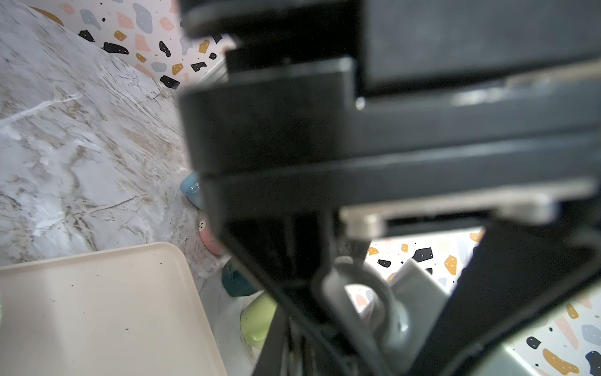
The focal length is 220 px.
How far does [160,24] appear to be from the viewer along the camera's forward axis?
0.512 meters

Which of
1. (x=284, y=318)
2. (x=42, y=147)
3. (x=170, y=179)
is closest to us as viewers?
(x=284, y=318)

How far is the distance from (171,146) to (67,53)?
0.662 ft

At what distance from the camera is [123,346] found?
8.88 inches

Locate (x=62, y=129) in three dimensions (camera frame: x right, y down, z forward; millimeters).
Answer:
(-322, -75, 285)

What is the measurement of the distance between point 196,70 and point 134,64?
16.0 centimetres

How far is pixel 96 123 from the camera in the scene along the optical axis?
0.333 m

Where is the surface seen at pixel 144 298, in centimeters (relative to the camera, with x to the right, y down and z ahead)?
(-19.4, 12.8, 26.5)

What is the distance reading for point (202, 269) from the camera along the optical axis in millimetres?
372

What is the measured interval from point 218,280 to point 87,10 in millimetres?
570

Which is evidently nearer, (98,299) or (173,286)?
(98,299)

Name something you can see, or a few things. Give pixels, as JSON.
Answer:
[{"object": "grey handle", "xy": [362, 296]}]

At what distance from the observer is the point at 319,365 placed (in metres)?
0.061

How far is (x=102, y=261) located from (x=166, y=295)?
0.086 m

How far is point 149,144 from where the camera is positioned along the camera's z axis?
1.349 feet

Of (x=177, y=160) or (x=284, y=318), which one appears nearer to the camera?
(x=284, y=318)

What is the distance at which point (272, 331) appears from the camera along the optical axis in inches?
2.89

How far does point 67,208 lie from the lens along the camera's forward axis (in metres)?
0.245
